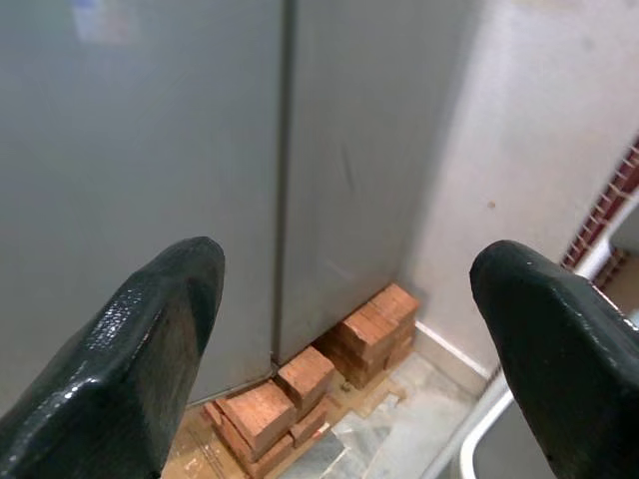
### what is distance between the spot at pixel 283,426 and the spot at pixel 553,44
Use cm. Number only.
78

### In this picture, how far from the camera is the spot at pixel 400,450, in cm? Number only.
85

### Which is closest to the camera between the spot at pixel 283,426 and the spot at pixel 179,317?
spot at pixel 179,317

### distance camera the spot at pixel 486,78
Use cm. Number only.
71

